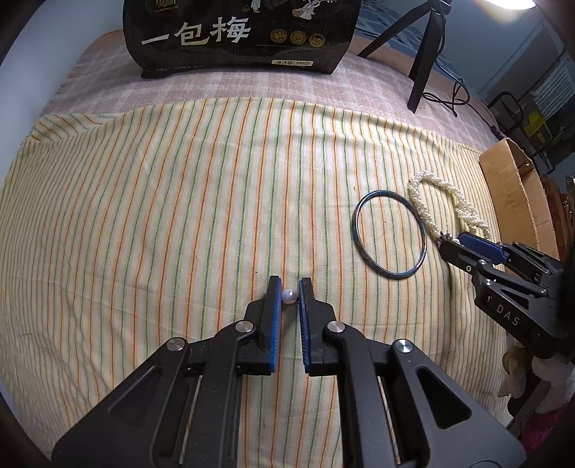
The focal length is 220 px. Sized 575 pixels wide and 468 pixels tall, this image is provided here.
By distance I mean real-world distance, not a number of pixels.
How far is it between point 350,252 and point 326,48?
21.2cm

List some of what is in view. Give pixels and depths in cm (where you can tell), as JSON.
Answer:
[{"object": "striped cloth", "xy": [179, 215], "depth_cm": 13.1}, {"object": "small white pearl bead", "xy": [289, 296], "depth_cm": 12.7}, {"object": "black snack bag", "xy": [237, 32]}]

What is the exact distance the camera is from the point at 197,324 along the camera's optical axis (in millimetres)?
113

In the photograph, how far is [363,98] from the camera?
0.684ft

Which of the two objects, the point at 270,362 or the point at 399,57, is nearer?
the point at 270,362

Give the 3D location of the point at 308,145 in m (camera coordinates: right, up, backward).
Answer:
(0.016, 0.064, -0.166)

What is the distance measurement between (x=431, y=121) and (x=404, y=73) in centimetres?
12.6

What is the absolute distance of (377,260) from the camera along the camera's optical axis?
14.7 cm

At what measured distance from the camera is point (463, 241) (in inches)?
6.57

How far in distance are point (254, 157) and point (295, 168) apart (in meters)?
0.031

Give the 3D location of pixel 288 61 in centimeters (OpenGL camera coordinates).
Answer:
(0.1, 17.9, -19.2)

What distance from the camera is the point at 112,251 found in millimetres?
113

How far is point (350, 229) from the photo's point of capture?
0.497 feet

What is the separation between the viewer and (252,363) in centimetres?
6.7

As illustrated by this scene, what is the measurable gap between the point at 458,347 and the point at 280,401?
0.539 ft

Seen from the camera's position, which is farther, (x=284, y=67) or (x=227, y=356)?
(x=284, y=67)

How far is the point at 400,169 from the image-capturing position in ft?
0.587

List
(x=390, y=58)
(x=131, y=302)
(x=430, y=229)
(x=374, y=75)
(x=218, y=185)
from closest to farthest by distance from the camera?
(x=131, y=302) → (x=218, y=185) → (x=430, y=229) → (x=374, y=75) → (x=390, y=58)
